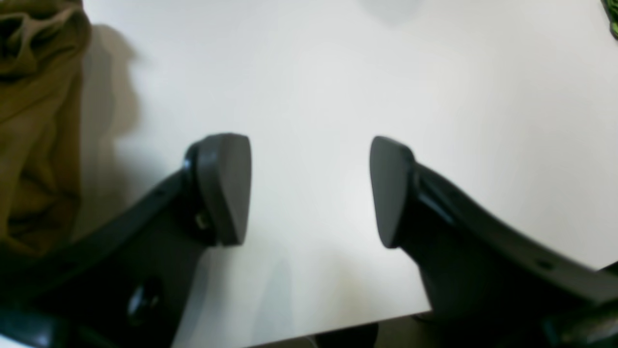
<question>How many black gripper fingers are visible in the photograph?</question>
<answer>Two black gripper fingers are visible.</answer>
<question>Find the distance between the spot near (x=34, y=121) and the camera. Answer in inches. Round it.</question>
<answer>6</answer>
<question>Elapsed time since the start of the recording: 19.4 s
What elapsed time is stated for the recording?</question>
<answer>The stated elapsed time is 19.4 s.</answer>
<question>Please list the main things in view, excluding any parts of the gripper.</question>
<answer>Dark brown cloth, pale tabletop, green patterned item</answer>
<question>From the spot at (x=320, y=223), how far is the spot near (x=34, y=121)? Answer in inches. Round it.</question>
<answer>7</answer>
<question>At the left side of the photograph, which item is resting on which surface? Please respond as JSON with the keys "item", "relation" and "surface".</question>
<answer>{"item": "dark brown cloth", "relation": "on", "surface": "pale tabletop"}</answer>
